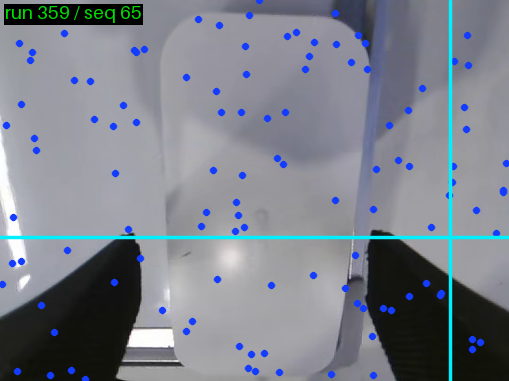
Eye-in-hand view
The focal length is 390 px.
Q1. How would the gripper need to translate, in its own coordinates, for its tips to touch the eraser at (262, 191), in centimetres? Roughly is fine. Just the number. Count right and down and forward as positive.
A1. (0, -2, 1)

